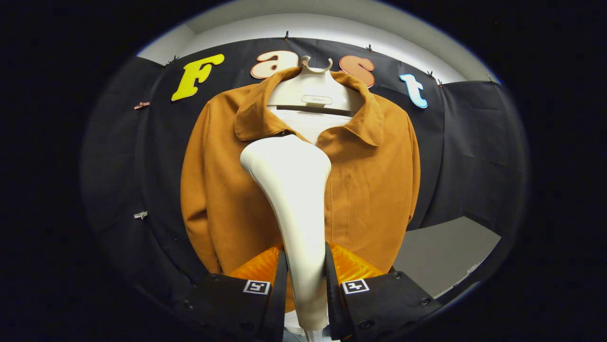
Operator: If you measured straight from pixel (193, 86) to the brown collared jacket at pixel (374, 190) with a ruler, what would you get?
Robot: 944 mm
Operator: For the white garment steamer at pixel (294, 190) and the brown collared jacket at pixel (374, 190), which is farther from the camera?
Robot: the brown collared jacket
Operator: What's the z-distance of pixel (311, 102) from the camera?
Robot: 194 mm
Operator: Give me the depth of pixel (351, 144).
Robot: 202 mm
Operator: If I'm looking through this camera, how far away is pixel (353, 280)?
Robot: 64 mm
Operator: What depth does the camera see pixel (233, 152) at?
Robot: 199 mm
